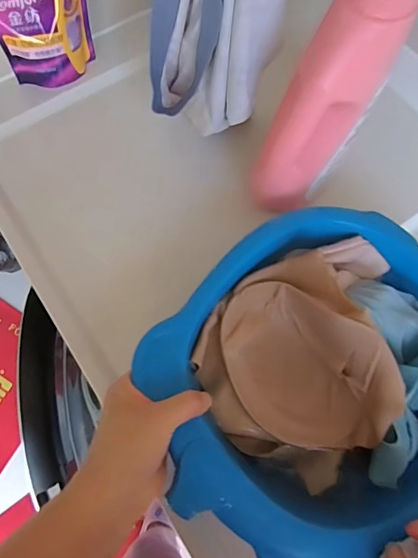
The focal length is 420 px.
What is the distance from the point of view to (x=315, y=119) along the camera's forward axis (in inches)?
14.79

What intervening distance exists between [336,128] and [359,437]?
279 millimetres

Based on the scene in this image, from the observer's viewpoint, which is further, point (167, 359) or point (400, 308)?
point (400, 308)

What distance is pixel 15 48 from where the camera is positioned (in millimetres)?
517

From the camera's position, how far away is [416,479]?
355 millimetres

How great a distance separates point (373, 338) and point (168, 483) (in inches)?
7.61

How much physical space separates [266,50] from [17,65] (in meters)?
0.347

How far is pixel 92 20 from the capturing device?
58.0 cm

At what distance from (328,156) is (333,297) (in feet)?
0.550

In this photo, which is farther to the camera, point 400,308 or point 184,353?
point 400,308

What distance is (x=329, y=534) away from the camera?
0.320 m

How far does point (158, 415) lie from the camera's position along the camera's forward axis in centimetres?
31.8

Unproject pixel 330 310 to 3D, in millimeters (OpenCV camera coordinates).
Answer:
(102, 26, 362)

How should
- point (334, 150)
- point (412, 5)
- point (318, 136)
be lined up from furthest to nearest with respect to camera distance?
1. point (334, 150)
2. point (318, 136)
3. point (412, 5)

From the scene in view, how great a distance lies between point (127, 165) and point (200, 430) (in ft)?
1.286

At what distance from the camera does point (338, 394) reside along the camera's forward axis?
0.377 metres

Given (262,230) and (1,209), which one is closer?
(262,230)

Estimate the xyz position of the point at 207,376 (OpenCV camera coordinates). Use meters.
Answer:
(-0.003, 0.090, 0.393)

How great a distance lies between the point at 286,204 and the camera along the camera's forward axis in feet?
1.623

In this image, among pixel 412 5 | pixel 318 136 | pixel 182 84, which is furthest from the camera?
pixel 182 84

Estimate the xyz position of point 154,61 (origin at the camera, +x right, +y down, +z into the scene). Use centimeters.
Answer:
(-5.9, -23.5, 44.1)

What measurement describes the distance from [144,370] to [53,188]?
0.325 metres

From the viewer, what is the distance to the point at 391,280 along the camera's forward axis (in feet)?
1.435
